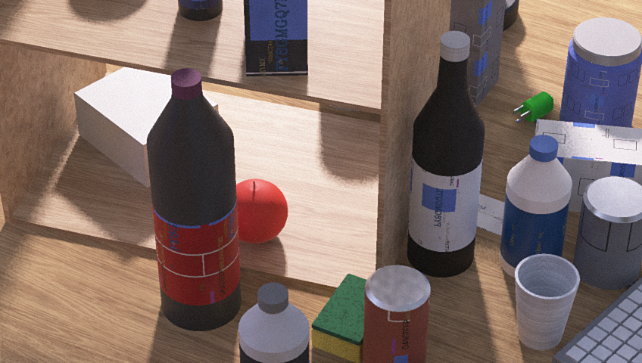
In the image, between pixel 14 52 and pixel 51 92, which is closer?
pixel 14 52

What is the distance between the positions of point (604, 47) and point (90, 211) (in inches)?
24.97

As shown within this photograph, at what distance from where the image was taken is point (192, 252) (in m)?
1.637

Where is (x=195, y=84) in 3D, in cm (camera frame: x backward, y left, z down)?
(-153.5, 12.1, -9.4)

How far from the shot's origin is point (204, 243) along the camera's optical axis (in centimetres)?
163.1

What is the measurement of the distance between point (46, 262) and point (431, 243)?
0.435m

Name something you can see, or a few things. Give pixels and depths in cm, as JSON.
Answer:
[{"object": "bottle", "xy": [274, 329], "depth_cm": 154.3}, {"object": "plug", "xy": [535, 107], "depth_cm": 197.0}]

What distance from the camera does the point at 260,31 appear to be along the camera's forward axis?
5.172 feet

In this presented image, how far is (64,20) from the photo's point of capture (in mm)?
1687

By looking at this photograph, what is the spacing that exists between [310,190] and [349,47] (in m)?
0.274

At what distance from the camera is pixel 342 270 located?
5.827 ft

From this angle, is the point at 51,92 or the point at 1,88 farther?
the point at 51,92

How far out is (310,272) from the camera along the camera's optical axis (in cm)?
177.3

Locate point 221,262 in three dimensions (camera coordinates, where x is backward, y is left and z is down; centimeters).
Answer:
(-166.0, 10.4, 8.5)

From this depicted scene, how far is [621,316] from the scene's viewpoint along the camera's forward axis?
5.606ft

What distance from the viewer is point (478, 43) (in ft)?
6.358

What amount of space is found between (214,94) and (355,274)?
0.369 m

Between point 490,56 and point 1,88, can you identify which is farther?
point 490,56
